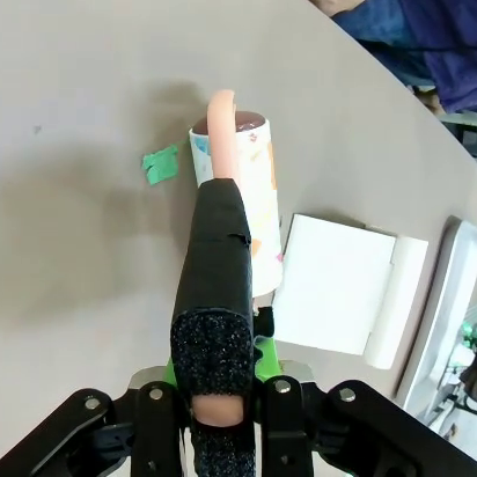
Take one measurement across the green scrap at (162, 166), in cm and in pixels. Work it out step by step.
Actual span ~ 1.7 cm
Opposite edges: (157, 152), (168, 179)
Span in pixels = sqrt((168 - 157)**2 + (179 - 152)**2) = 29 px
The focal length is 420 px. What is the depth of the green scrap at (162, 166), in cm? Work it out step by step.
Distance from the camera = focal length * actual span / span in pixels = 420 * 1.7 / 29 = 24.6 cm
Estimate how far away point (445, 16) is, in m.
0.400
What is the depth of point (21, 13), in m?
0.168
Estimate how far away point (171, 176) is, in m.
0.239
